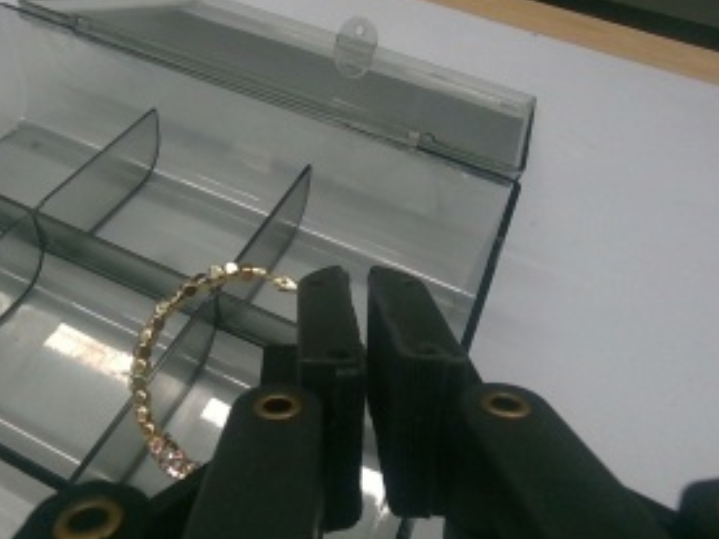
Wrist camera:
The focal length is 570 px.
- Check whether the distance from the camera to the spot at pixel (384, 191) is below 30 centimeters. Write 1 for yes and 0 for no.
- 1
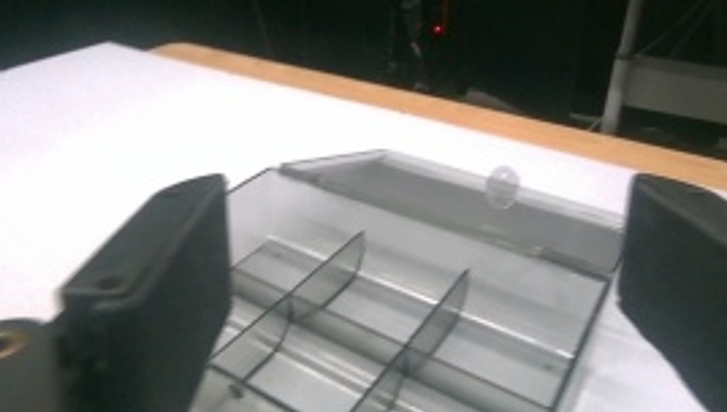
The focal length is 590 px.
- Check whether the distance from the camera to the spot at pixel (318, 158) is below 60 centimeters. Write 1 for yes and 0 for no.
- 1
